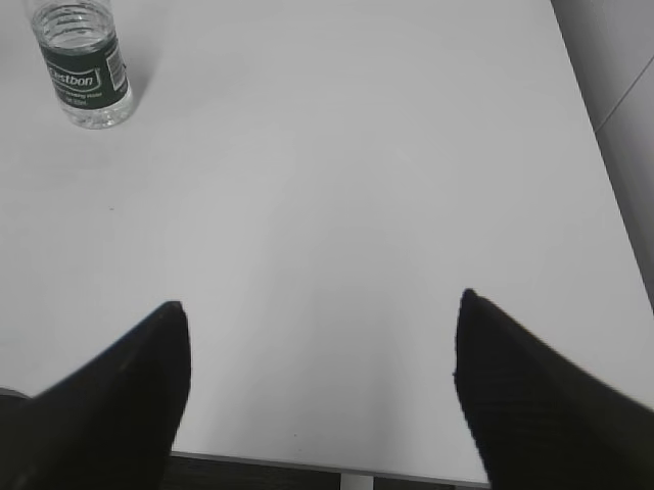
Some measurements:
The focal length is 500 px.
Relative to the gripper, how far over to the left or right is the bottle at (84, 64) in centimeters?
18.8 to the left
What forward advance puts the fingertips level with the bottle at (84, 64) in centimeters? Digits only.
33.2
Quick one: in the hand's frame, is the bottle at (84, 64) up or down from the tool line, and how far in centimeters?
2.3 up
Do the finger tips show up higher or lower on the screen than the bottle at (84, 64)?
lower
